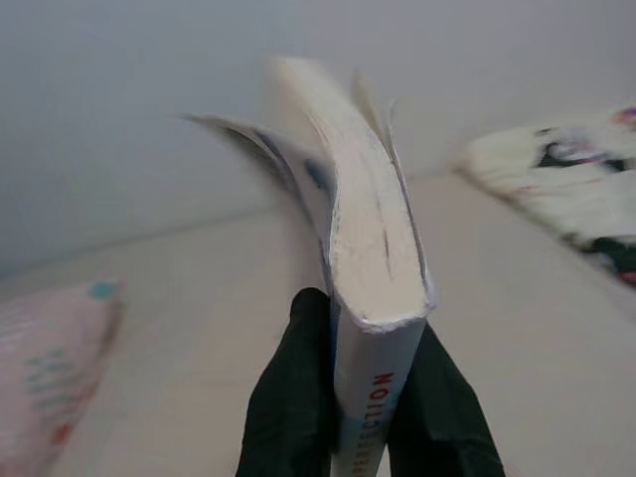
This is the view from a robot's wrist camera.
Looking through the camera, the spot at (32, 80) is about 32.6 inches away.
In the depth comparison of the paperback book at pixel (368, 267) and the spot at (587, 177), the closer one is the paperback book at pixel (368, 267).
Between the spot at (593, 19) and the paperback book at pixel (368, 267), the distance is 46.4 inches.
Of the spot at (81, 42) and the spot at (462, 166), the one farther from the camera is the spot at (462, 166).
